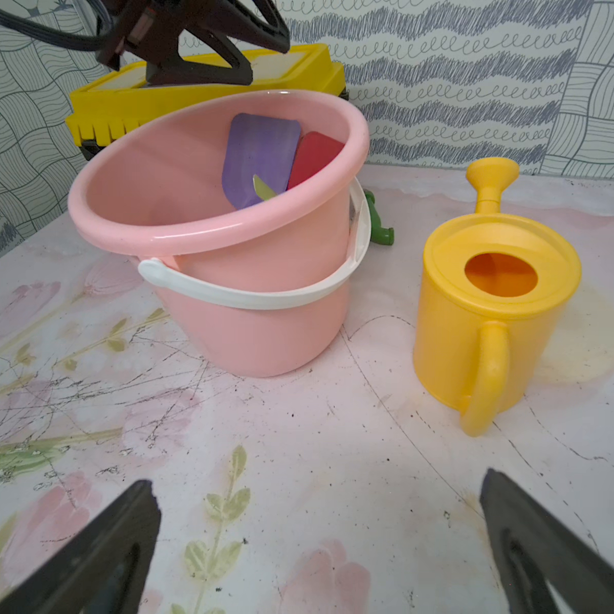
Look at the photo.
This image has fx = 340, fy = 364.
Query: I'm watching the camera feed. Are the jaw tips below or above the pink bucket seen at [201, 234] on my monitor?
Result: Below.
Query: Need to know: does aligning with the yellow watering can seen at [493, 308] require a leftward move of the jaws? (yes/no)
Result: No.
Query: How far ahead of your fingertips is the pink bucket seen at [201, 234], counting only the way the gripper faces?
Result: ~11.4 centimetres.
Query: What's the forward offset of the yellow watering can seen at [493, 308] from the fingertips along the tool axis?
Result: ~11.7 centimetres.
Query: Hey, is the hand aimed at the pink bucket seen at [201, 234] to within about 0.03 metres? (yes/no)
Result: No.
